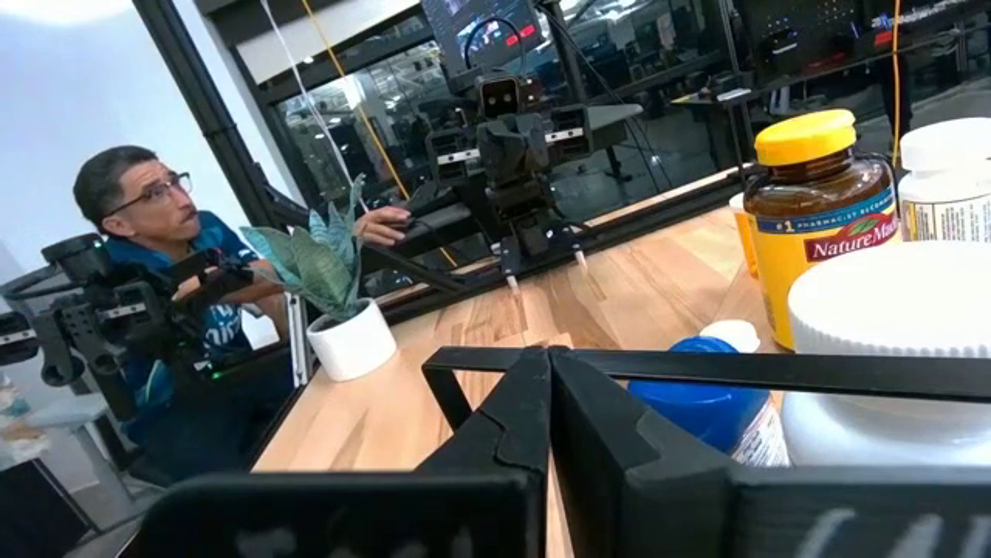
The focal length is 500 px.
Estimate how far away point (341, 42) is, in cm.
325.9
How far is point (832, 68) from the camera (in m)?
2.060
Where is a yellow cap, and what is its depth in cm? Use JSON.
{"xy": [816, 134], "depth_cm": 24.8}
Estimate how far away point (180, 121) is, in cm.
315.6
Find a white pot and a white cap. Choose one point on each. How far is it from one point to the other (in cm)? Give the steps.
White pot: pixel (352, 346), depth ~ 62.5 cm
White cap: pixel (948, 144), depth ~ 29.1 cm
Offset across the image ~ 47.8 cm
Depth offset = 62.5 - 29.1 = 33.4 cm
Distance = sqrt(offset across the image**2 + depth offset**2) = sqrt(47.8**2 + 33.4**2) = 58.3 cm
